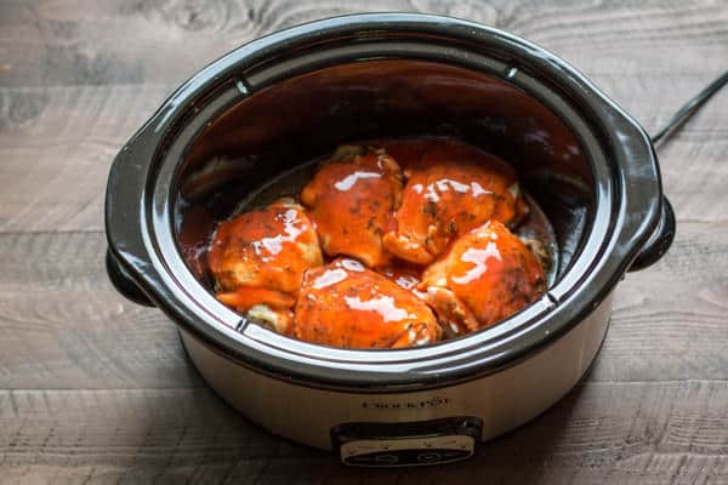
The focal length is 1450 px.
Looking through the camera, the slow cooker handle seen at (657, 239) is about 96.4 centimeters away.
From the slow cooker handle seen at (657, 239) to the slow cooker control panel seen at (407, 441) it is 21.5 centimeters.
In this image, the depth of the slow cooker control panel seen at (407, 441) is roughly 97.4 centimeters.
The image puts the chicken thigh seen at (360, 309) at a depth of 99.9 centimeters.
